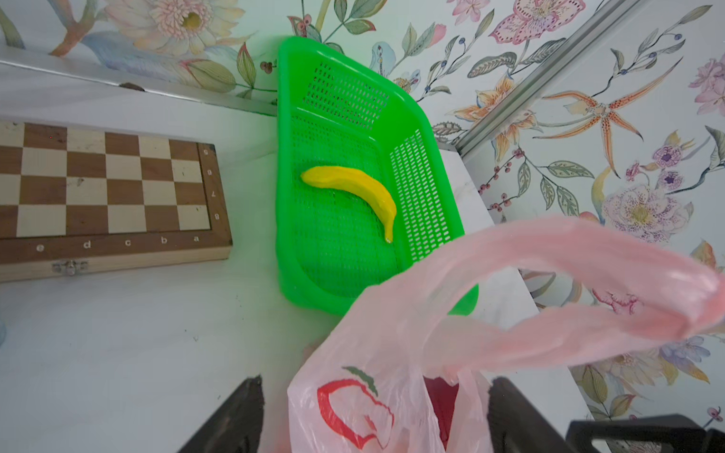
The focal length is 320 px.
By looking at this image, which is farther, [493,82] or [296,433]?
[493,82]

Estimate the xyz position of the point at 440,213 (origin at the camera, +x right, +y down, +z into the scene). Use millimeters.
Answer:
(115, -18, 461)

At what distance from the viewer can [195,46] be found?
0.416 metres

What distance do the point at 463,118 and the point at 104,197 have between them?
694 mm

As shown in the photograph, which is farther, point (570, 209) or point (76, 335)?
point (570, 209)

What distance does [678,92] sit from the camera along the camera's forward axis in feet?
1.699

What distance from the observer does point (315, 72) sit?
0.481m

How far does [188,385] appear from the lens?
280 mm

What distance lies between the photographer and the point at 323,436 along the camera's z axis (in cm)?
20.6

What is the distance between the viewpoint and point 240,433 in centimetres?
8.2

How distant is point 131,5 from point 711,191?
853mm

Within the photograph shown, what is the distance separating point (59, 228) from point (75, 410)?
0.410ft

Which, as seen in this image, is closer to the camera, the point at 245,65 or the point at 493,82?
the point at 245,65

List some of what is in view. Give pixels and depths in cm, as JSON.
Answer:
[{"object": "wooden chessboard", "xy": [68, 181], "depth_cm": 27.4}, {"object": "green perforated basket", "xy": [422, 145], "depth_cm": 52.1}]

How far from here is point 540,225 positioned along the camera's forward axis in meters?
0.134

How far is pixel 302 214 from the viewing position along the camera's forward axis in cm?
42.2

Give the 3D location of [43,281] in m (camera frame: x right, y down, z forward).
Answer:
(-0.247, 0.040, 0.261)

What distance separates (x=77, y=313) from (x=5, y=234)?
0.229 ft
